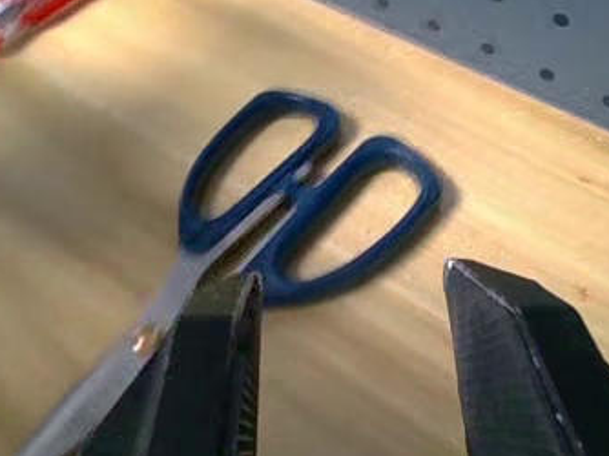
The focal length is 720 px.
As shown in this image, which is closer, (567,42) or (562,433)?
(562,433)

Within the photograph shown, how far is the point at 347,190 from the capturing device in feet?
0.844

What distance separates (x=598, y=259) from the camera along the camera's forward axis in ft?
0.758

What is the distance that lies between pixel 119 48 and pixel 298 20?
0.262ft

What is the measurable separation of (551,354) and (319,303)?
6.36 inches

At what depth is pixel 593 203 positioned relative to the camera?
0.243 metres

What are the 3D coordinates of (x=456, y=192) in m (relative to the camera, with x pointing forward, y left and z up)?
(0.252, -0.053, 0.012)

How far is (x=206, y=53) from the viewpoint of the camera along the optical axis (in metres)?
0.308

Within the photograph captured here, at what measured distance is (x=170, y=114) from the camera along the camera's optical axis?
289mm

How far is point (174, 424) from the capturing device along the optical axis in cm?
6.4

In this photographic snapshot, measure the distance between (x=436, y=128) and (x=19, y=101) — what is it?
0.174 meters

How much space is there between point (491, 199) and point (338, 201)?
0.173ft

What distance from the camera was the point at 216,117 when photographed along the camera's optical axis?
0.937ft

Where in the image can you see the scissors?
(278,201)

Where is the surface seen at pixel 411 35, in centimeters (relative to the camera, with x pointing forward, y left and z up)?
(30.7, -4.5, 8.2)

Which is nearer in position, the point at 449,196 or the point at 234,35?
the point at 449,196

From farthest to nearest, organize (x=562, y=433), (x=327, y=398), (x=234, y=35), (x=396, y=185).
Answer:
(x=234, y=35), (x=396, y=185), (x=327, y=398), (x=562, y=433)

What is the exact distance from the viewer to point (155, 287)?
24.1 cm
